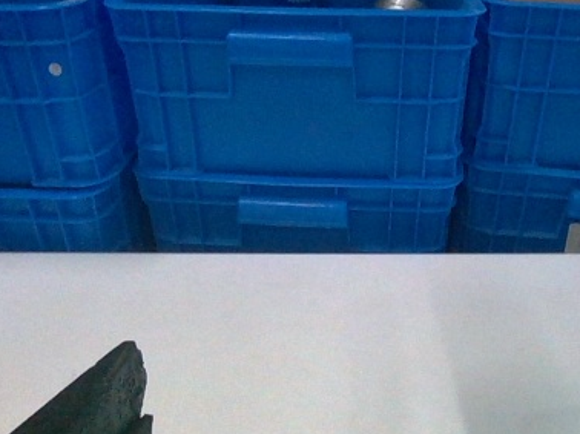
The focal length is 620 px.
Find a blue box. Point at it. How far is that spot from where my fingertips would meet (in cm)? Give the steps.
Where the fingertips would meet: at (404, 352), depth: about 10.0 cm
Blue box: at (346, 88), depth: about 53.5 cm
Ahead = object depth - fingertip depth = 53.5 - 10.0 = 43.5 cm
Right of the fingertips: about -1.2 cm
Down from the fingertips: about -12.9 cm
Distance = sqrt(ahead^2 + right^2 + down^2) = sqrt(43.5^2 + (-1.2)^2 + (-12.9)^2) = 45.4 cm
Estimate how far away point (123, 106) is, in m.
0.57
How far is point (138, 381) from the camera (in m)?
0.10
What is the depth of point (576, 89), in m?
0.57
